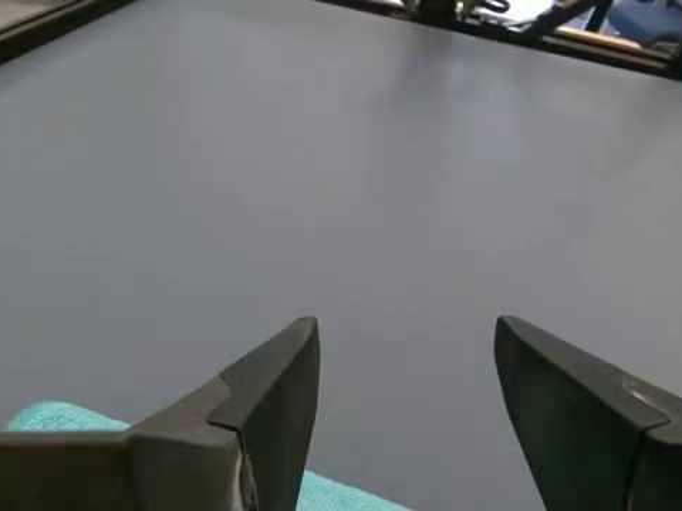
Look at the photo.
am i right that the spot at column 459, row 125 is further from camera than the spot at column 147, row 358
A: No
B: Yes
B: Yes
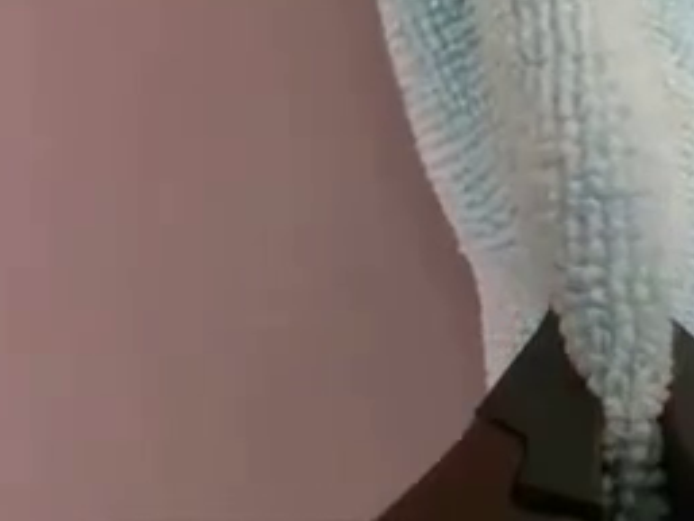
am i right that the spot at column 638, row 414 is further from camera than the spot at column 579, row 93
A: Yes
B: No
B: No
